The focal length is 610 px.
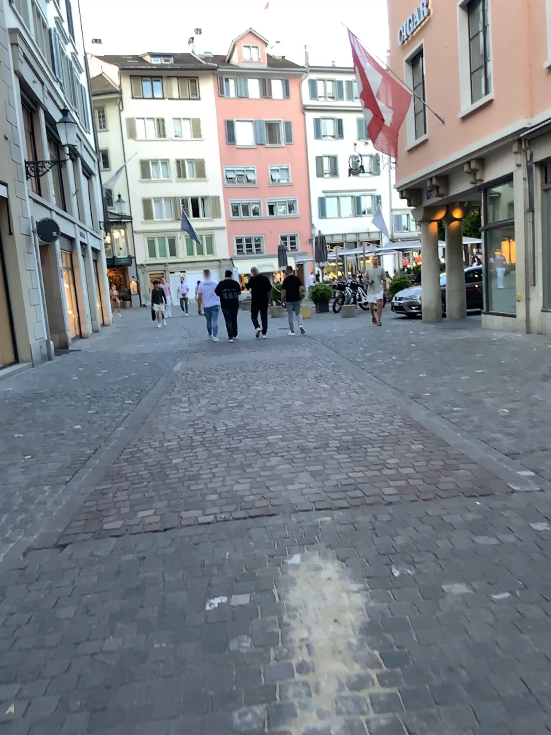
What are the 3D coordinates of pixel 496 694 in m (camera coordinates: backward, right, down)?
(-1.78, 0.65, 0.98)

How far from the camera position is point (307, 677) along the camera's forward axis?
1920mm

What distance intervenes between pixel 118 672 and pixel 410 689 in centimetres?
97

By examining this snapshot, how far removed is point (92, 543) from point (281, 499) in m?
1.07

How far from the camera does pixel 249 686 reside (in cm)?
191

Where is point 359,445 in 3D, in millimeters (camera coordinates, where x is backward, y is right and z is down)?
(-4598, 635, 643)

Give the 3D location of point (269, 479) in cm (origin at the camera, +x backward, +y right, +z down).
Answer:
(-396, -3, 78)

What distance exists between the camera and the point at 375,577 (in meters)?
2.53

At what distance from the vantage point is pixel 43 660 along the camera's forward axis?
2189mm

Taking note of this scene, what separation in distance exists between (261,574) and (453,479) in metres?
1.54

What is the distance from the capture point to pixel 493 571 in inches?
98.4

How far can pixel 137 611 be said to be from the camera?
2.45m

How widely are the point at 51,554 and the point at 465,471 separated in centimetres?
245

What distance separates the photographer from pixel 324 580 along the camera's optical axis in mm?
2541

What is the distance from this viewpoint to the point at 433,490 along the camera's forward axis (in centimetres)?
351

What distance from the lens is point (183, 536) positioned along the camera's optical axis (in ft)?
10.3
